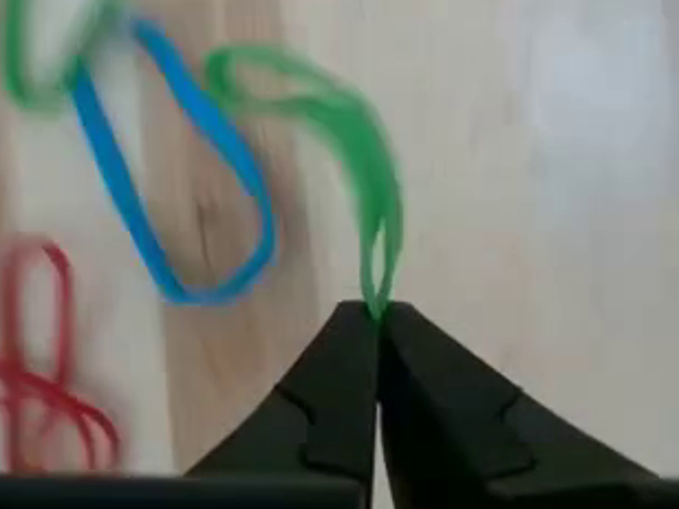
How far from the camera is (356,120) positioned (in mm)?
172

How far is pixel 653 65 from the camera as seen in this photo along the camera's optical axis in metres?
0.169

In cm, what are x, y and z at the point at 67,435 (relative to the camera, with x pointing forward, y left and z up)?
(18.0, 6.9, -4.5)

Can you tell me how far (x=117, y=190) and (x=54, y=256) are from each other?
0.91 inches

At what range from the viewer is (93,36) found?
0.171 metres

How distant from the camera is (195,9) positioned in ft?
0.558

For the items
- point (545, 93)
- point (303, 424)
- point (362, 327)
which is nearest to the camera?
point (303, 424)

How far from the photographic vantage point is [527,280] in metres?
0.174

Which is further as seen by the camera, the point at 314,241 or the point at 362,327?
the point at 314,241

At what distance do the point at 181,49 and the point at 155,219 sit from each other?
0.138 feet

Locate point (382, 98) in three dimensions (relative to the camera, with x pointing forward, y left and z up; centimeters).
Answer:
(17.1, -1.0, 3.8)

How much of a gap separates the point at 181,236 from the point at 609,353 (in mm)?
107

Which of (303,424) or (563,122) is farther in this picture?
(563,122)

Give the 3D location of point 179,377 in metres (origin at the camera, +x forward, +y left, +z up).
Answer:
(0.178, 0.040, -0.030)

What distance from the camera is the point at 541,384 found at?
6.93 inches

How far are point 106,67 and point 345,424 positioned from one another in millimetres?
134

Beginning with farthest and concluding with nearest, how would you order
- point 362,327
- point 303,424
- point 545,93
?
1. point 545,93
2. point 362,327
3. point 303,424

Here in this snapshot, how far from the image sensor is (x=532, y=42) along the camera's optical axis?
16.9 cm

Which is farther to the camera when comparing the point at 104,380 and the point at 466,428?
the point at 104,380

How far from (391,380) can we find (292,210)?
93 millimetres

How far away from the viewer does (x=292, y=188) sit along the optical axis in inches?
6.82

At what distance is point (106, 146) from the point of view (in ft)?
0.569

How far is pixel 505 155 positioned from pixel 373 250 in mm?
39
